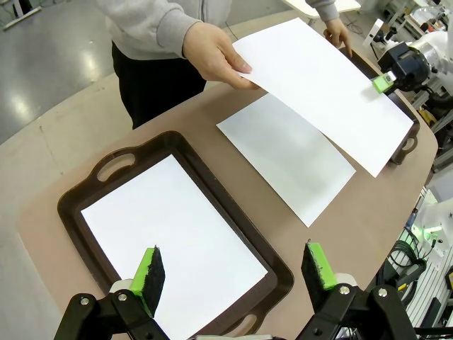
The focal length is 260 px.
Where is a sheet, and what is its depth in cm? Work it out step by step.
Pixel: (298, 161)
Edge pixels: (248, 106), (332, 199)
Size in the image = sqrt((332 - 248)^2 + (199 - 106)^2) = 125 px
Real size ≈ 29.3 cm
Distance from the camera = focal length * real size / size in the image = 260 * 29.3 / 125 = 60.9 cm
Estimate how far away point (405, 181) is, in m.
0.62
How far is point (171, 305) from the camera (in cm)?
39.4
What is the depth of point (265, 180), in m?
0.53
